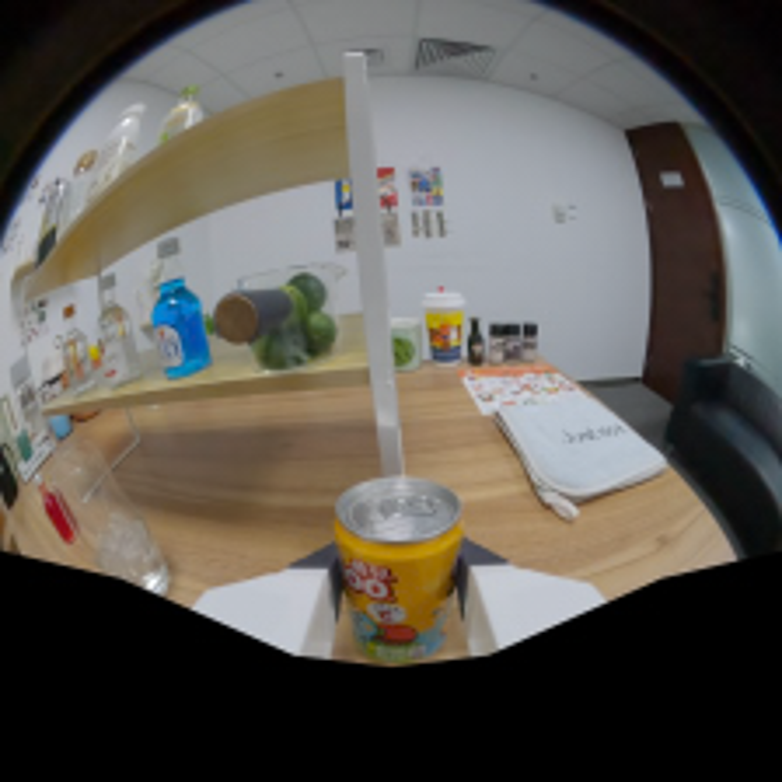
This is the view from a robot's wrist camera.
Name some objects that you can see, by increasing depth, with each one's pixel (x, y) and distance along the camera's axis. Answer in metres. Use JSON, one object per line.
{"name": "green lime", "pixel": [298, 315], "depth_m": 0.150}
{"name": "green lime", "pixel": [312, 288], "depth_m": 0.153}
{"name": "green lime", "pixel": [281, 347], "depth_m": 0.153}
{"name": "clear glass bowl", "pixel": [308, 333], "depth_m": 0.157}
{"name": "green lime", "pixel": [322, 329], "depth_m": 0.162}
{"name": "blue liquid bottle", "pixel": [179, 333], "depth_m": 0.162}
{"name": "wooden shelf", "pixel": [232, 375], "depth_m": 0.165}
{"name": "white fabric pouch", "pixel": [574, 452], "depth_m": 0.285}
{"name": "green lime", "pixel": [403, 347], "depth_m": 0.590}
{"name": "spice jar", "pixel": [497, 333], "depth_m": 0.592}
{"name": "spice jar", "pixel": [514, 347], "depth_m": 0.599}
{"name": "spice jar", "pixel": [528, 350], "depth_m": 0.602}
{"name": "small dark bottle", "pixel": [476, 347], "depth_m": 0.603}

